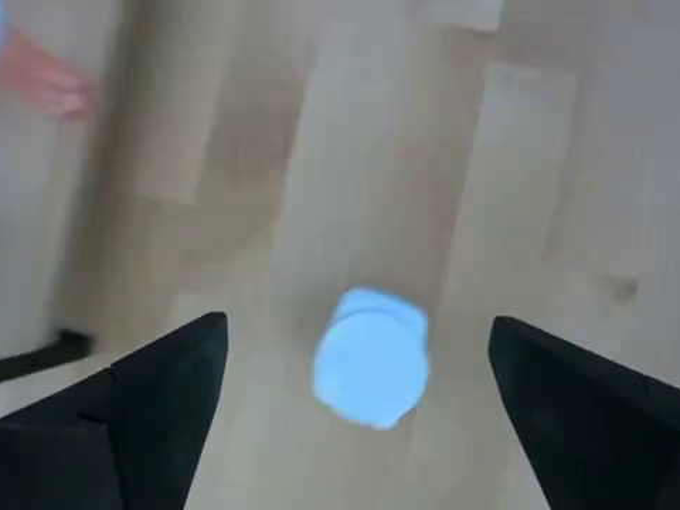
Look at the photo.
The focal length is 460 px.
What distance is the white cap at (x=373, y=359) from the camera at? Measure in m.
Somewhere near 0.159m.
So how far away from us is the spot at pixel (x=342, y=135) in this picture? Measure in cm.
It's 25.0cm away.
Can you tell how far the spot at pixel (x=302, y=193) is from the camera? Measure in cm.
Estimated at 25.0cm.
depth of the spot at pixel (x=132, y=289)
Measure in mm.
252mm, roughly.
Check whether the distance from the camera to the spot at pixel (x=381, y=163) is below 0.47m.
yep
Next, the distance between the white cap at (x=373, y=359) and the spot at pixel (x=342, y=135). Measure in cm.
Around 13.7cm.
